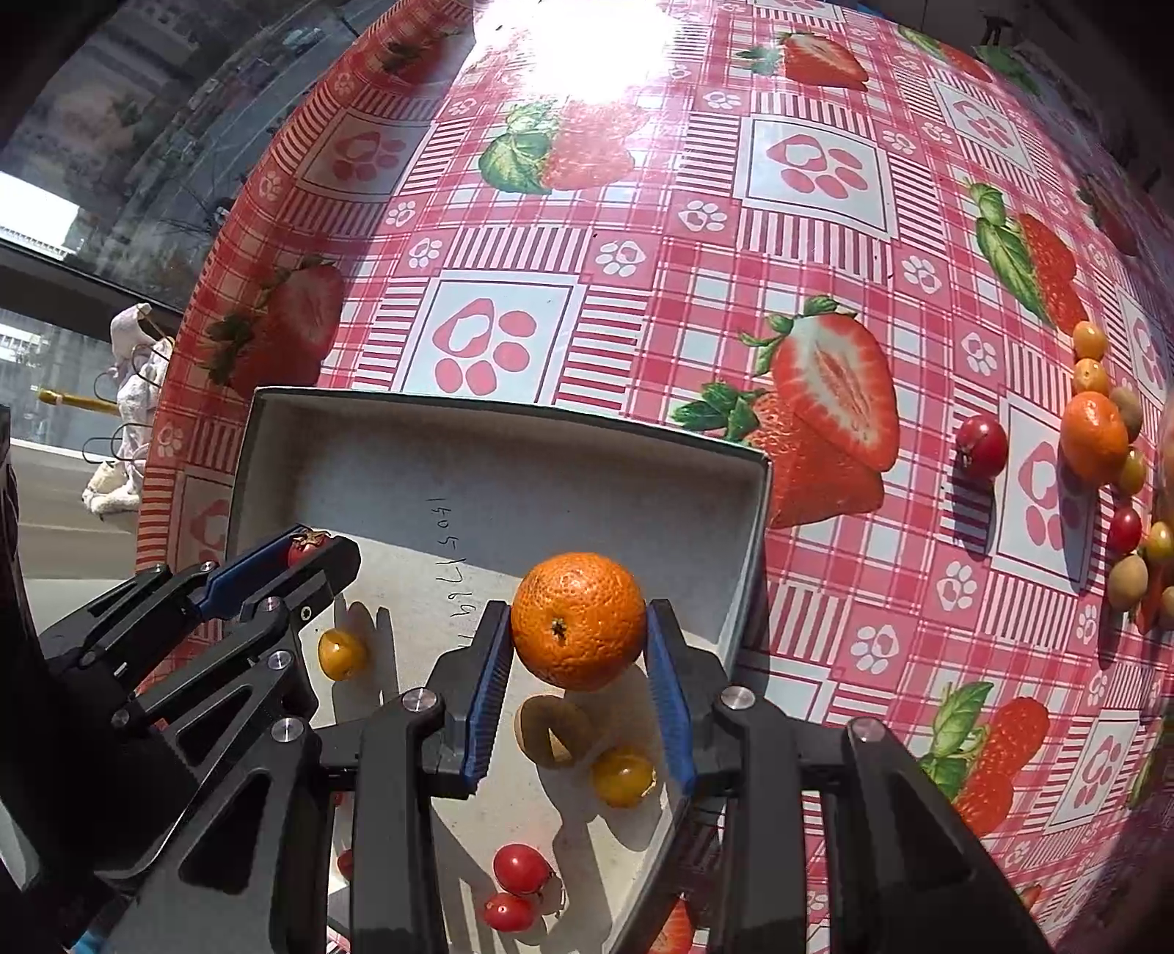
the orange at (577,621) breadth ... 3 cm.
